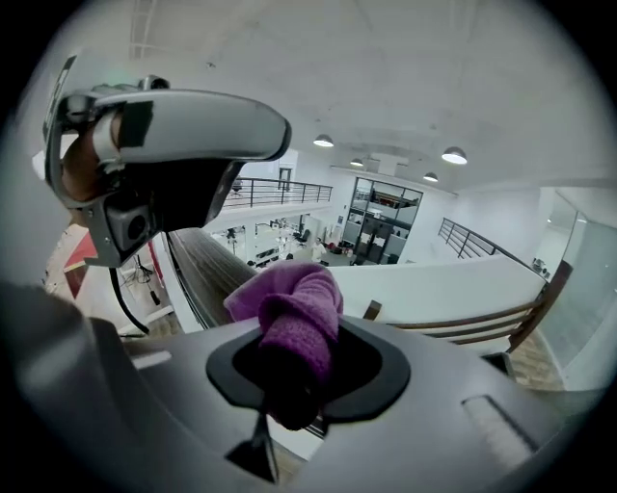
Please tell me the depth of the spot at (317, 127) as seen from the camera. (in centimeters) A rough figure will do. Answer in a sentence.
From the lens, the spot at (317, 127) is about 463 centimeters away.
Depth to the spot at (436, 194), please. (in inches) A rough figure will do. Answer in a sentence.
From where the picture was taken, the spot at (436, 194) is about 199 inches away.
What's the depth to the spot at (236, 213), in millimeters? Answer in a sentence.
The distance between the lens and the spot at (236, 213) is 3509 millimeters.
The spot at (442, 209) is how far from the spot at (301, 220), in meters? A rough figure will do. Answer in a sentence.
The spot at (301, 220) and the spot at (442, 209) sit about 7.96 meters from each other.
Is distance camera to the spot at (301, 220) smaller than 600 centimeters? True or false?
False.
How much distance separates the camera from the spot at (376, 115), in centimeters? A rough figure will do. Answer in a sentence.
The depth of the spot at (376, 115) is 306 centimeters.
